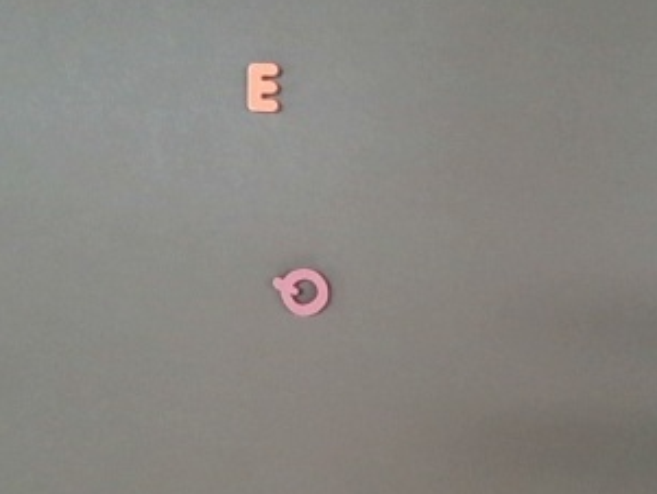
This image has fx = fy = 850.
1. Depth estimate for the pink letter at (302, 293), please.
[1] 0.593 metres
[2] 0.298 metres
1
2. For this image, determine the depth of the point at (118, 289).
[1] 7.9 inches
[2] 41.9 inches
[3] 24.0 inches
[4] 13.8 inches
3
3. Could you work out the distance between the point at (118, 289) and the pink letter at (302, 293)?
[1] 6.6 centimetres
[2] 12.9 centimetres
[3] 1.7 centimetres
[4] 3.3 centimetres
2
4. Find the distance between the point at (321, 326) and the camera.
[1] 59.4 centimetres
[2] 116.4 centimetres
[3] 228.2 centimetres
1
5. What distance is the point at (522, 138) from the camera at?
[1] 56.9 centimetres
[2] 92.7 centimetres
1
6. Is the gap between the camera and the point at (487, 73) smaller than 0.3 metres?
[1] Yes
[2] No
2
